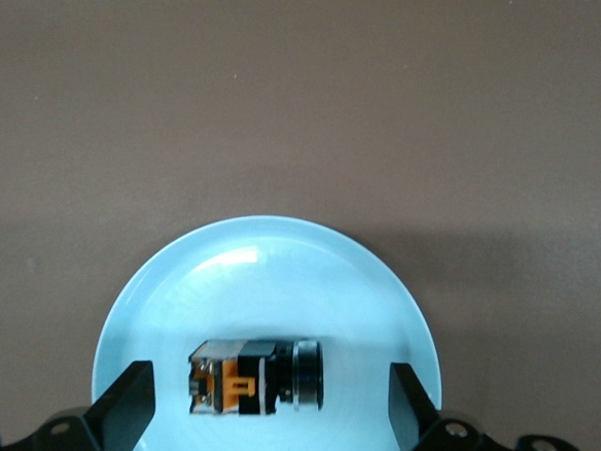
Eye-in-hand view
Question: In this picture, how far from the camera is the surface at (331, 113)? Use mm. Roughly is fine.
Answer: 232 millimeters

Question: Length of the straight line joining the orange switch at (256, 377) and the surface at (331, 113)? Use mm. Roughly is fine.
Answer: 149 millimeters

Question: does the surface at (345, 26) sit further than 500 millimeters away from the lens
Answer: no

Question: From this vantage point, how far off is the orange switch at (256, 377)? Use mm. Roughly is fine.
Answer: 191 millimeters

